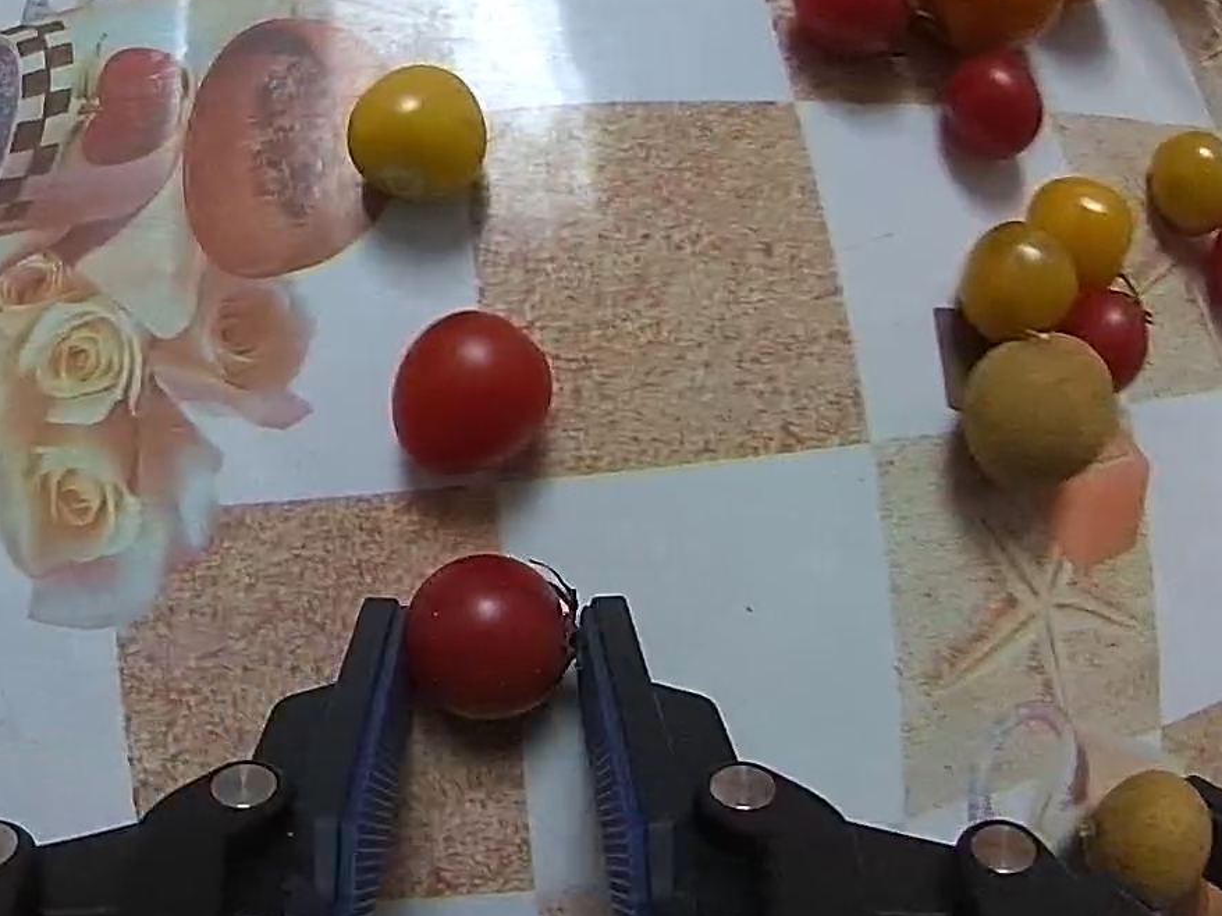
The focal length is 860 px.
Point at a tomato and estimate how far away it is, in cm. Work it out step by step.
Pixel: (475, 377)
Endpoints: (408, 454), (527, 335)
Span in pixels = √((527 - 408)² + (454 - 335)²) = 168 px
Real span ≈ 2.4 cm
Depth = focal length × real span / span in pixels = 860 × 2.4 / 168 = 12.3 cm
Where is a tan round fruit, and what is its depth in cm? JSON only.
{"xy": [1040, 415], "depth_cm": 11.5}
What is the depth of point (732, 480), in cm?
13.4
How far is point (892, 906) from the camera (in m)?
0.064
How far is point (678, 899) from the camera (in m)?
0.068
